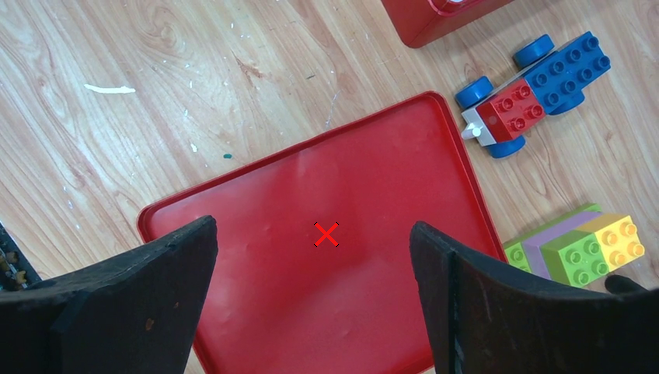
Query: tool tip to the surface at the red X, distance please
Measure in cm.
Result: 11.0
